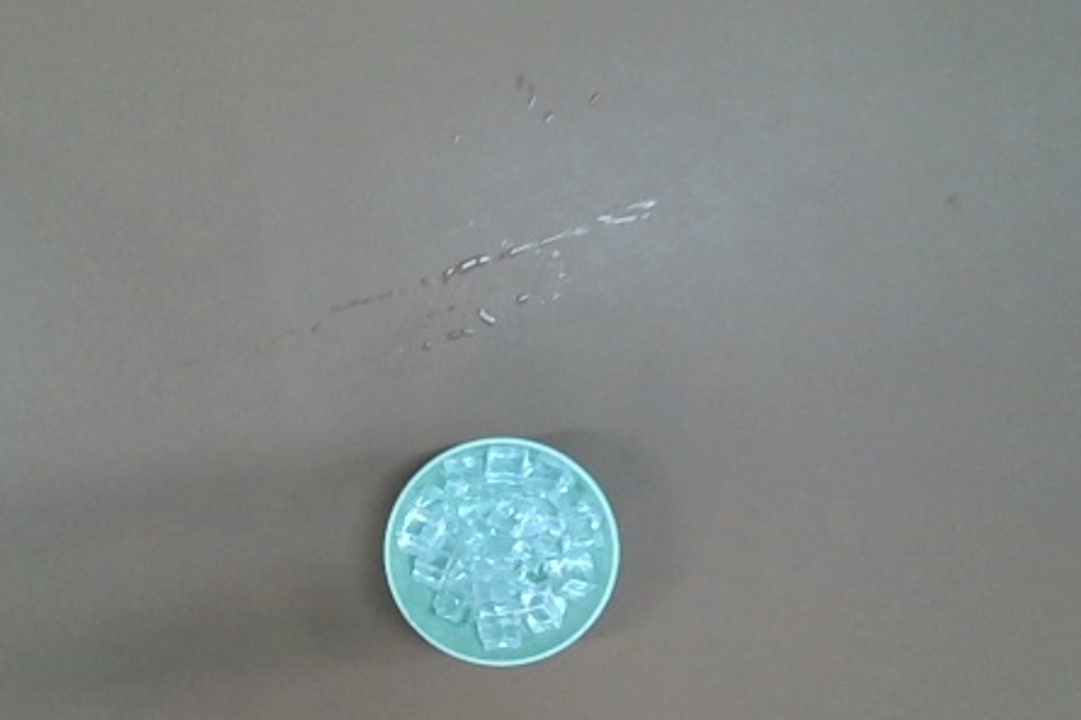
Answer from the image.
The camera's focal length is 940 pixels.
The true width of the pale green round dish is 5.3 inches.
